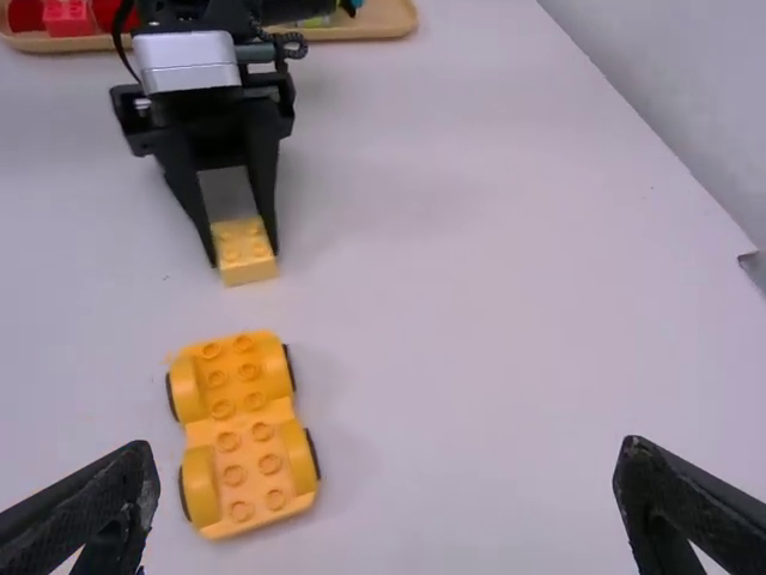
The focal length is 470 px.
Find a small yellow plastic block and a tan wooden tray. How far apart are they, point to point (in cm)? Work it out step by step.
Small yellow plastic block: pixel (248, 467), depth ≈ 21.5 cm
Tan wooden tray: pixel (384, 18), depth ≈ 48.2 cm
Gap in the image plane ≈ 36.9 cm
Depth gap = 48.2 − 21.5 = 26.7 cm
Straight-line distance = √(gap in the image plane² + depth gap²) = √(36.9² + 26.7²) = 45.5 cm
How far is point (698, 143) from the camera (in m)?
0.430
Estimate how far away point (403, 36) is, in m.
0.475
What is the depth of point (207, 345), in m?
0.241
